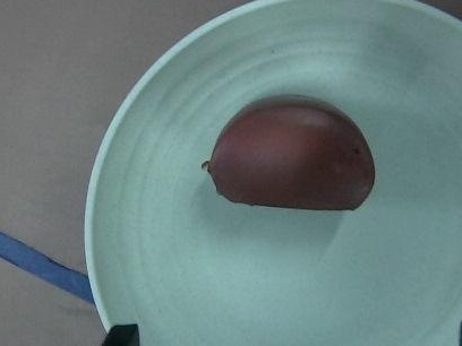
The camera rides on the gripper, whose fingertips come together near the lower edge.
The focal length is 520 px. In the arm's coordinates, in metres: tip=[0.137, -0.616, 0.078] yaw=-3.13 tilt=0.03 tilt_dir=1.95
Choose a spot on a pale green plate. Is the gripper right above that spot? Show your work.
Pale green plate: pixel (271, 312)
Spot straight below the gripper: (281, 254)
Offset right in the picture ≈ -0.005 m
Offset up in the picture ≈ -0.028 m
Picture right, in the arm's axes = (cos(yaw), sin(yaw)) = (cos(-3.13), sin(-3.13)) = (-1.000, -0.012)
Picture up, in the arm's axes = (-sin(yaw), cos(yaw)) = (0.012, -1.000)
Move = offset right × picture right + offset up × picture up = -0.005 × (-1.000, -0.012) + (-0.028) × (0.012, -1.000) = (0.005, 0.028) m
Goal = tip + move = (0.137, -0.616) + (0.005, 0.028) = (0.142, -0.588) m
Distance to move = √(0.005² + 0.028²) = 0.028 m
Lined up (within 0.02 m)? 0.028 ≥ 0.02, so no
